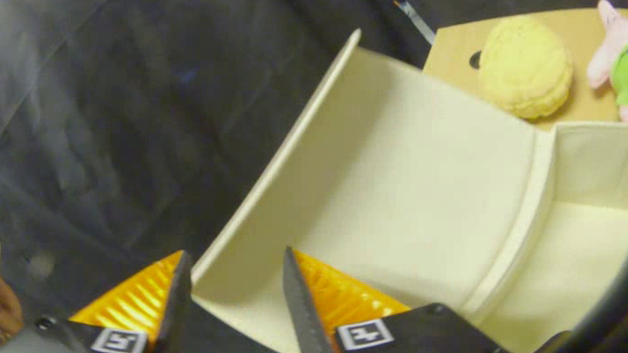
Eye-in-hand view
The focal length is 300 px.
By how much does the camera's distance to the point at (234,351) exceed its distance to the point at (172,240), in centimetres? Around 13.9 cm, I think.
Say the depth of the point at (188,166). Answer in centimetres. Roughly 50.7 cm from the viewpoint.
Checking: how far is the point at (234,345) from the point at (172,240), in centimetres? My estimate is 40.8 cm.
